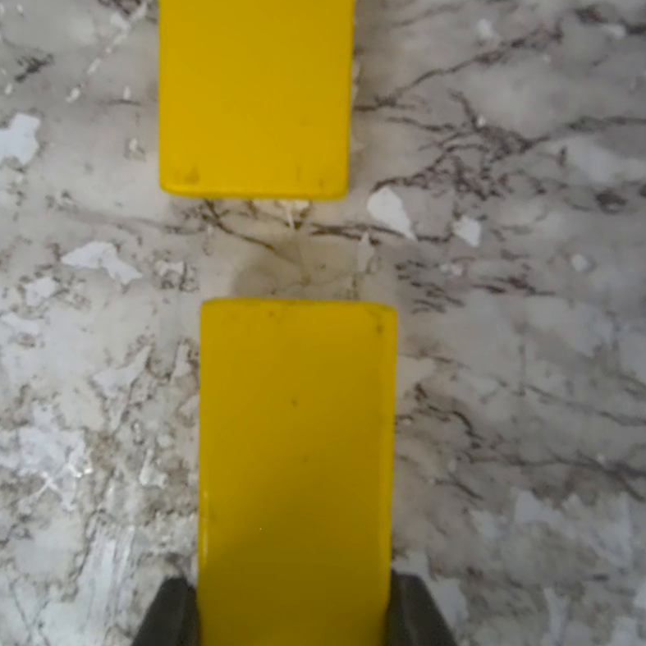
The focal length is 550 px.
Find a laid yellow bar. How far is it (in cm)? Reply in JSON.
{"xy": [257, 7], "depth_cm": 8.1}
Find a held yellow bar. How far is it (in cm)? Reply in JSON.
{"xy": [295, 444], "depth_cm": 7.8}
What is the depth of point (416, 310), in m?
0.099
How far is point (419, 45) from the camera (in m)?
0.094
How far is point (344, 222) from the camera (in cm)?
9.8
